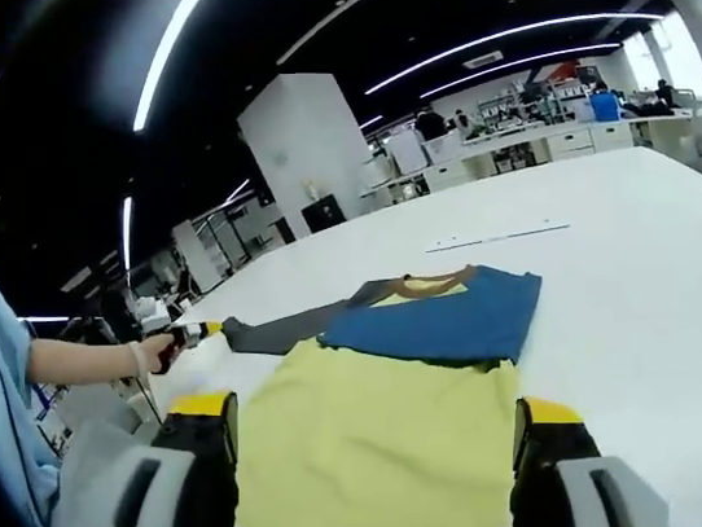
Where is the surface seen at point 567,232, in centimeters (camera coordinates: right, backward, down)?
(34.5, -33.5, -5.3)

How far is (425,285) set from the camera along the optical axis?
0.407 metres

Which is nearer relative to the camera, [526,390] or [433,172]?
[526,390]

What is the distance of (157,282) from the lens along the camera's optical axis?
482.5cm

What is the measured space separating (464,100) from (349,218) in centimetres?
482.0

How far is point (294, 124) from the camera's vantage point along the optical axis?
2.755 metres

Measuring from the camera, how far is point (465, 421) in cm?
17.6

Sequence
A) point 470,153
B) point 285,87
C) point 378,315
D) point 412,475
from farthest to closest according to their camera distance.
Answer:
1. point 285,87
2. point 470,153
3. point 378,315
4. point 412,475

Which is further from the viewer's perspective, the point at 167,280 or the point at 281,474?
the point at 167,280

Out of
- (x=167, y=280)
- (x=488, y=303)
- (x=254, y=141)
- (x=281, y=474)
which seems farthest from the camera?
(x=167, y=280)

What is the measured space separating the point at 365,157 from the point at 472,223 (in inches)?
119.50

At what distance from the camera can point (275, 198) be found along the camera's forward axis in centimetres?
341.2

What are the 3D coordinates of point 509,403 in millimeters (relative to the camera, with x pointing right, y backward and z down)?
(121, -165, 108)

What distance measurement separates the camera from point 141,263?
4.622 metres

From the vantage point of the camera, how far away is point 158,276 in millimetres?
4867

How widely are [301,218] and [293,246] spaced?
1.846 meters

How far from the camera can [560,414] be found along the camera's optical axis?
6.9 cm

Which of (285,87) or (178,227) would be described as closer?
(285,87)

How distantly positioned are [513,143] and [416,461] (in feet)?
8.140

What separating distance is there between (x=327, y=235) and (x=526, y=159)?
4.284 m

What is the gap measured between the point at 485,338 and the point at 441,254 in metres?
0.279

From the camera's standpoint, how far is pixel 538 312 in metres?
0.240

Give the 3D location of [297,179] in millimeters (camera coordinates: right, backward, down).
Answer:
(-636, -3053, -982)
